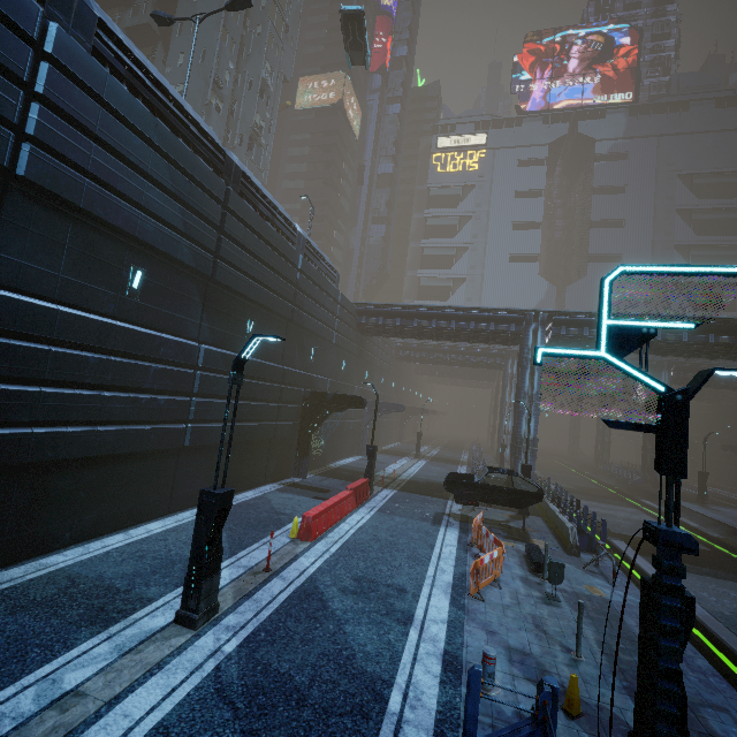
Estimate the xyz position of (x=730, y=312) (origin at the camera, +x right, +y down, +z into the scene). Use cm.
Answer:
(5442, -839, 5538)

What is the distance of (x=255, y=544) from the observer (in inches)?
434

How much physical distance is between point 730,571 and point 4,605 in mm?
26167

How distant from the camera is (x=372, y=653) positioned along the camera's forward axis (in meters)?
6.81

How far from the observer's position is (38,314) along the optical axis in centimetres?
813

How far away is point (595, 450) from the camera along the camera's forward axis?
51.3 meters

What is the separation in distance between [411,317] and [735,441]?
148 ft

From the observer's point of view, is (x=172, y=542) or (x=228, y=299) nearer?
(x=172, y=542)

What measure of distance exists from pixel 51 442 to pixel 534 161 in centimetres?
7923

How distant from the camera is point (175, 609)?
741 centimetres

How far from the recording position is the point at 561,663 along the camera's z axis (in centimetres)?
717

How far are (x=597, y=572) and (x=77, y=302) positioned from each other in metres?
17.1

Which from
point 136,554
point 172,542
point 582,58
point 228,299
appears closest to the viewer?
point 136,554

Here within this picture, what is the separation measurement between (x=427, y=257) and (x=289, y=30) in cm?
3840

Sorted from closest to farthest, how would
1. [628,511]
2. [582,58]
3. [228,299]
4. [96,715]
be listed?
1. [96,715]
2. [228,299]
3. [628,511]
4. [582,58]

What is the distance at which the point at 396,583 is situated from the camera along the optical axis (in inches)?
380

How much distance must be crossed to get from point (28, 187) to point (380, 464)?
25244 millimetres

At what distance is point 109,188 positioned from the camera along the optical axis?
372 inches

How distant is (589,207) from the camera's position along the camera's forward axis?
6425cm

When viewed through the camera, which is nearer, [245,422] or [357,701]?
[357,701]

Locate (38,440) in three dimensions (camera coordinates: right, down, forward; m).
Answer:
(-7.48, 1.63, 8.35)

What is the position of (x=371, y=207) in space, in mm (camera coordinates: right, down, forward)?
(532, -29671, 68062)

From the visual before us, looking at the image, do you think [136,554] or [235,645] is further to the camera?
[136,554]
